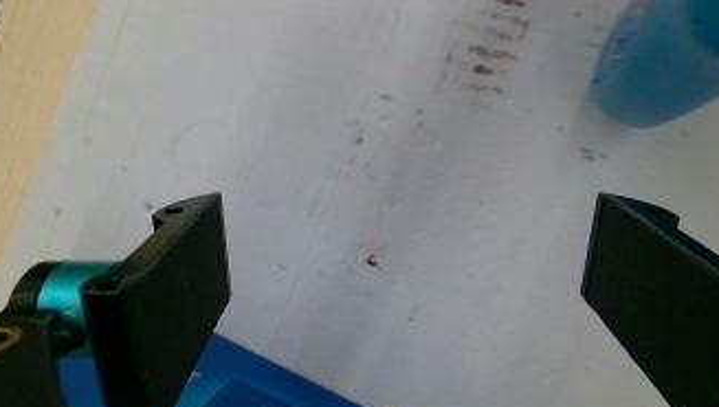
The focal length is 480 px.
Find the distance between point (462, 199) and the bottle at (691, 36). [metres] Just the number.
0.158
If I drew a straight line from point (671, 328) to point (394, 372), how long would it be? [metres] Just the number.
0.234
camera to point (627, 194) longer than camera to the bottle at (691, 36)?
yes
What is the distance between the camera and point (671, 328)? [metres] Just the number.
0.078
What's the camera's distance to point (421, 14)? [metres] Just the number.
0.298
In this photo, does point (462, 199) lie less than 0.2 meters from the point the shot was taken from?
no
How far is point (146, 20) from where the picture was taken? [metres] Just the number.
0.327
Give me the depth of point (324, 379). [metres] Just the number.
0.301
